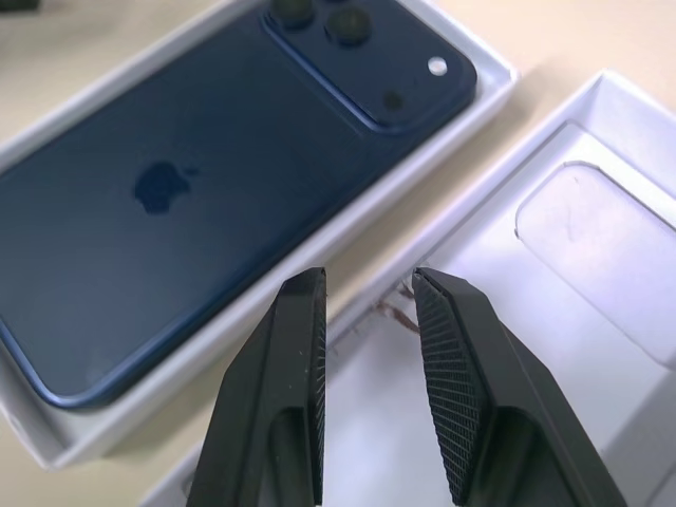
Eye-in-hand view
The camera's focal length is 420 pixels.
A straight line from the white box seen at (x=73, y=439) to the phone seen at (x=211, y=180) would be 0.08 m long.
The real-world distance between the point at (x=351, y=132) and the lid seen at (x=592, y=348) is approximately 0.09 m.
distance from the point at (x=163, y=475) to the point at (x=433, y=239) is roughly 0.10 m
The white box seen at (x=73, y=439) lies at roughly 0.11 m from the camera.
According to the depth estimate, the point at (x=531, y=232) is 0.13 m from the camera.
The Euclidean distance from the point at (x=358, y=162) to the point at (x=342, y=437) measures 0.08 m.
